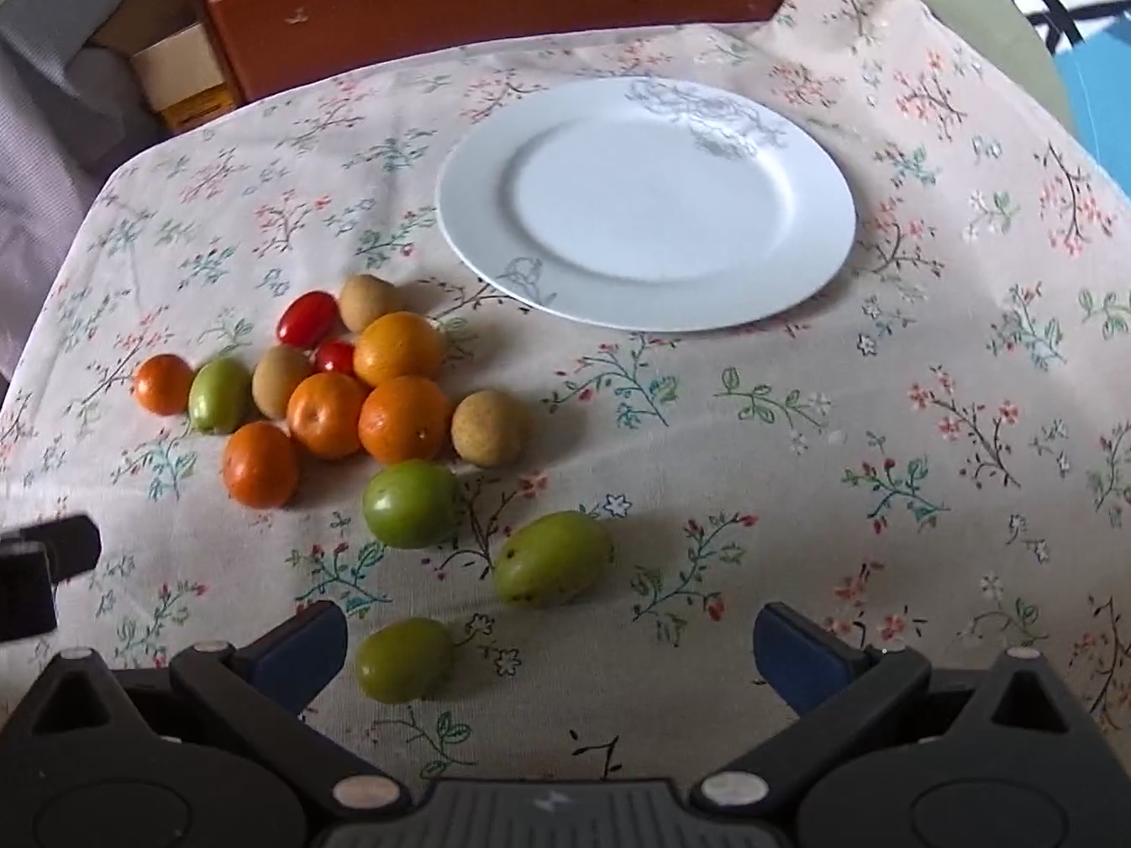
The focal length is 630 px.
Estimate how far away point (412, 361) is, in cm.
22.6
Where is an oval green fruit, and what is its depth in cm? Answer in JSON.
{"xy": [555, 557], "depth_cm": 18.2}
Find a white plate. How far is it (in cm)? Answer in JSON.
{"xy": [644, 204], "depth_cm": 28.4}
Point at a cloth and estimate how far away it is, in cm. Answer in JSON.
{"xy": [966, 455], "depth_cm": 20.8}
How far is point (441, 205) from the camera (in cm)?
27.7
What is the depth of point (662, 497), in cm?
21.4
